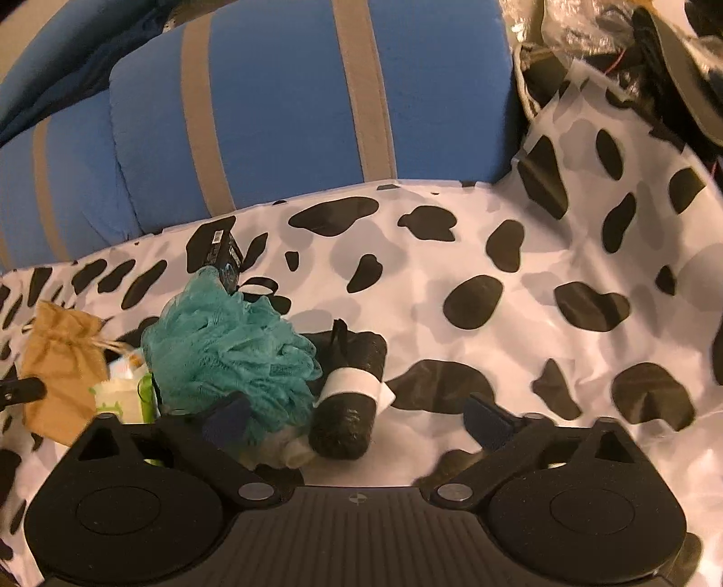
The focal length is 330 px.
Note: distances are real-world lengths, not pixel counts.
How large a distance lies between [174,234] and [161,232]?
44 millimetres

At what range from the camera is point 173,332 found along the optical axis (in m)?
0.191

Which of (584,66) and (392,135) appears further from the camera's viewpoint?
(392,135)

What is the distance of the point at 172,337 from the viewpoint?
0.189 meters

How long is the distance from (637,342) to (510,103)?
0.306m

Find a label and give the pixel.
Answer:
[218, 237]

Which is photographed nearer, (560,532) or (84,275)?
(560,532)

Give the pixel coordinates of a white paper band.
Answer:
[352,382]

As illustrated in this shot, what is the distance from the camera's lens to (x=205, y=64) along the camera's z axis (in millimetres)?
320

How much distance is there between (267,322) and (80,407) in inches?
8.28

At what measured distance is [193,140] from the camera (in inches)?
14.76

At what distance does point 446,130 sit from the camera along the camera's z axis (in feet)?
1.156

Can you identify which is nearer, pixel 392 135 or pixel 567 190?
pixel 567 190

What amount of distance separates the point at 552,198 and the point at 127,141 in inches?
22.99

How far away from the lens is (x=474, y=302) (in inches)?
10.77

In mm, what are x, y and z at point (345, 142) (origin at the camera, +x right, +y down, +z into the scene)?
(-14, -207, 371)

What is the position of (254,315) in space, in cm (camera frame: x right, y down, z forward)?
(-6.4, 0.1, 20.4)

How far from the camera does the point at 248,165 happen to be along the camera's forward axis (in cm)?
39.5

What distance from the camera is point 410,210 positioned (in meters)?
0.361
